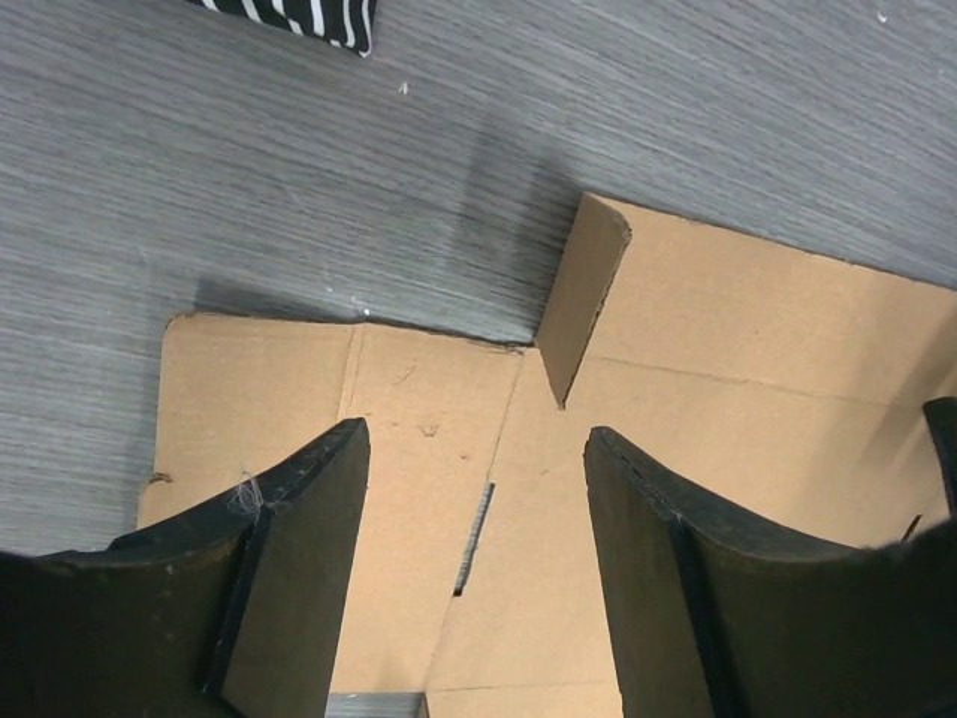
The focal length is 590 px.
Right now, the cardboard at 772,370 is 16.6 cm from the gripper tips.
